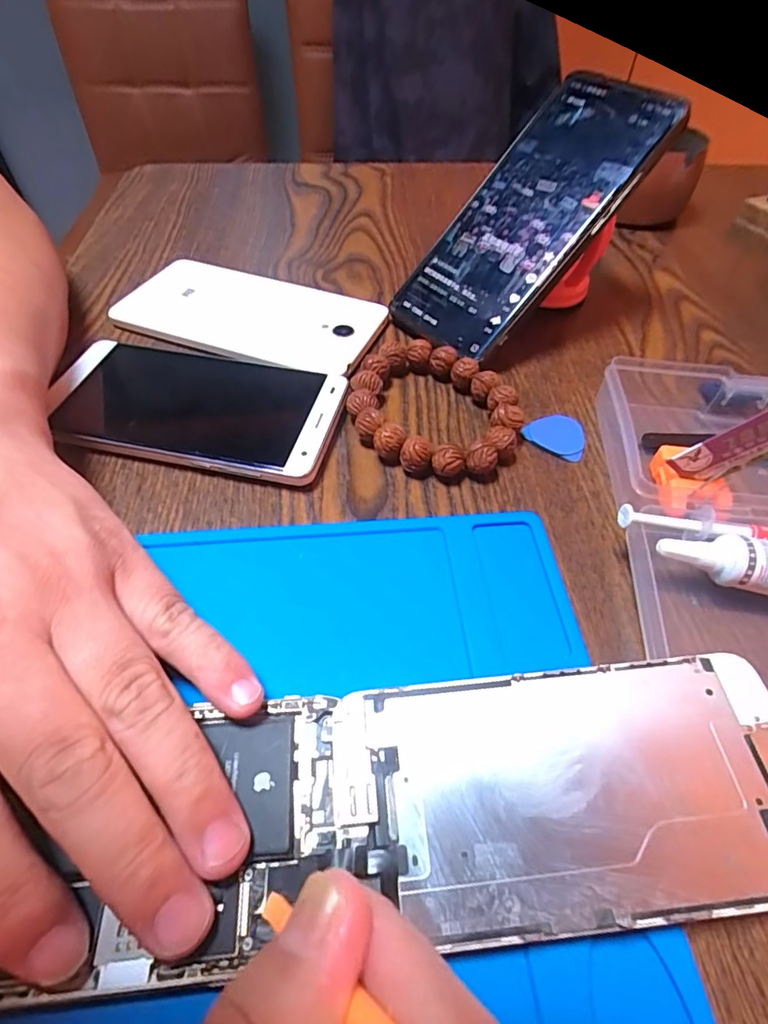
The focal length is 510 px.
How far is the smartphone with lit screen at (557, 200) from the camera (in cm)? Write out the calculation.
Edges: (635, 84), (429, 341)
Physical span ≈ 18.0 cm
Apparent span = sqrt((635 - 429)^2 + (341 - 84)^2) = 329 px
Distance = focal length * physical span / apparent span = 510 * 18.0 / 329 = 27.9 cm
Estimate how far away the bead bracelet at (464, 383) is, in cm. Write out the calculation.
Edges: (347, 411), (522, 411)
Physical span ≈ 8.6 cm
Apparent span = 522 - 347 = 175 px
Distance = focal length * physical span / apparent span = 510 * 8.6 / 175 = 25.1 cm
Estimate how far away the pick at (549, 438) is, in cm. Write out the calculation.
Edges: (522, 427), (583, 453)
Physical span ≈ 3.2 cm
Apparent span = sqrt((583 - 522)^2 + (453 - 427)^2) = 66 px
Distance = focal length * physical span / apparent span = 510 * 3.2 / 66 = 24.7 cm
